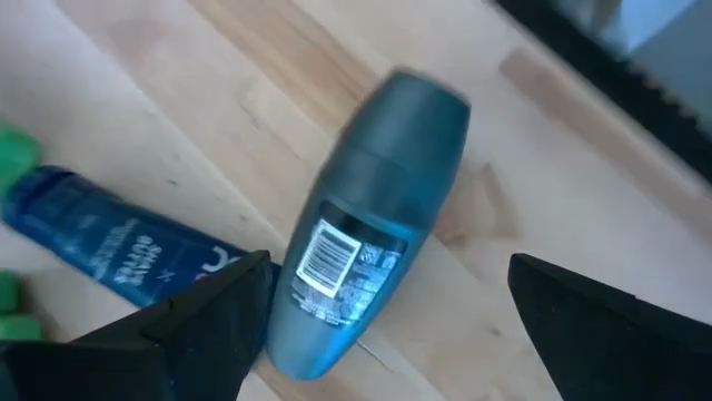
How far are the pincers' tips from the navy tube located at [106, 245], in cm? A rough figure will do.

11 centimetres

